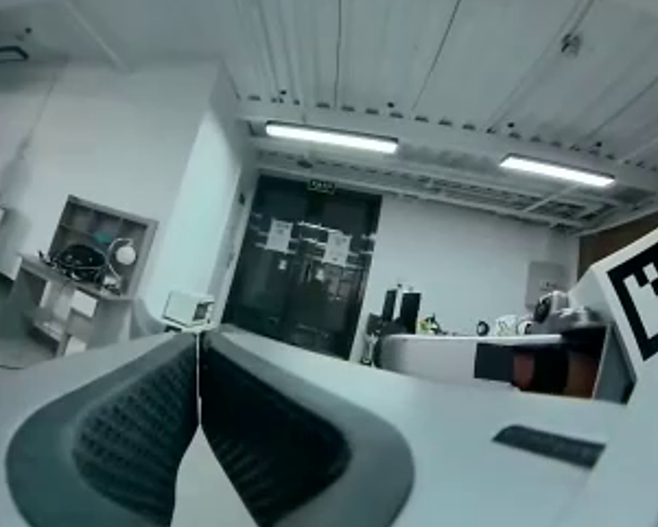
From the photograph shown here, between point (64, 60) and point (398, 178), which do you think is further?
point (398, 178)

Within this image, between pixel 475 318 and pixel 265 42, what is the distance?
5.05 m

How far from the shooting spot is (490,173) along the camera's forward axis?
15.279ft

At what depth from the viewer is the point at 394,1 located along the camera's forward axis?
76.33 inches

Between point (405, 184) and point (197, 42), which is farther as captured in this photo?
point (405, 184)

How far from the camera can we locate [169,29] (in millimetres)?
2237

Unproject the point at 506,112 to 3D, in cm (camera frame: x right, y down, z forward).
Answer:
(185.4, -136.4, 316.6)

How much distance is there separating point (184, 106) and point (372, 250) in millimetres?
3792

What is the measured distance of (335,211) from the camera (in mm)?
5619

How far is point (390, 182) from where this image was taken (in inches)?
204.26

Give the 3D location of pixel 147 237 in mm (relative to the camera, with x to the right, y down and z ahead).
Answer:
(-1422, -162, 2377)

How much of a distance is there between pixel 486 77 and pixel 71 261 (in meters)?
3.77

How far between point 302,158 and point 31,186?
380.1 cm

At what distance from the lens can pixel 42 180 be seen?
2.43 metres

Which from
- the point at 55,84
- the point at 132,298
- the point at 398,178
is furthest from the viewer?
the point at 398,178

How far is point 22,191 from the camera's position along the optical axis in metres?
2.40

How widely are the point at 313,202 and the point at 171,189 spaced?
327.7 centimetres

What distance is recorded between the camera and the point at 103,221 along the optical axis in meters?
2.36

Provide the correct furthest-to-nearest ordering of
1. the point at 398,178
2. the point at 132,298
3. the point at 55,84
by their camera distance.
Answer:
the point at 398,178, the point at 55,84, the point at 132,298

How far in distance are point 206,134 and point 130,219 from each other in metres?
1.12

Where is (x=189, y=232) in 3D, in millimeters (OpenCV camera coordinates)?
(-1308, -258, 2968)

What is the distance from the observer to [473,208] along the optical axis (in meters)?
5.75

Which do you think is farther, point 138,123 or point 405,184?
point 405,184
